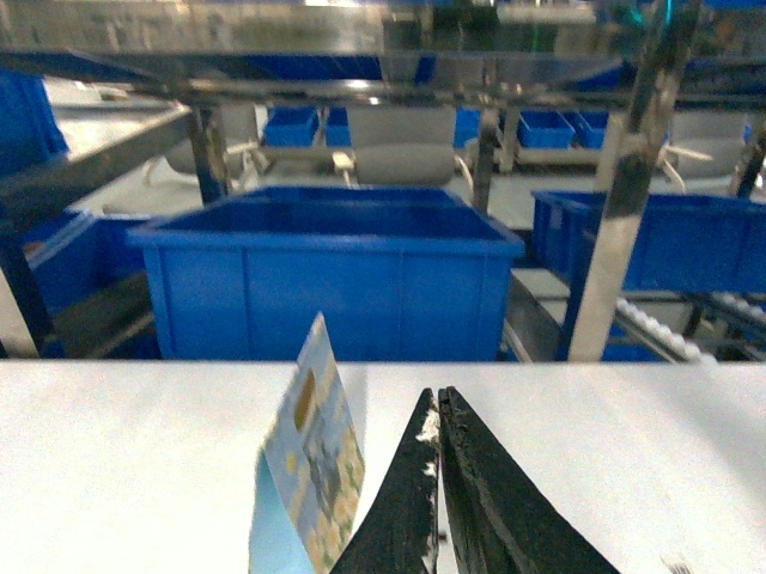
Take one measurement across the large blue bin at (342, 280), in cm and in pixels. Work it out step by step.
Physical span ≈ 43.2 cm
Edges: (149, 278), (507, 282)
Span in pixels = √((507 - 149)² + (282 - 278)²) = 358 px
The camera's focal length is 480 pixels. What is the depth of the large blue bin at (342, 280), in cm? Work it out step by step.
Distance from the camera = focal length · physical span / span in pixels = 480 · 43.2 / 358 = 57.9 cm
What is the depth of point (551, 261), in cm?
109.4
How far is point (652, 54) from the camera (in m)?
0.386
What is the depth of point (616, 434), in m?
0.456
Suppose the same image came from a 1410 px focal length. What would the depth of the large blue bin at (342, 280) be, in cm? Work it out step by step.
Distance from the camera = focal length · physical span / span in pixels = 1410 · 43.2 / 358 = 170.1 cm
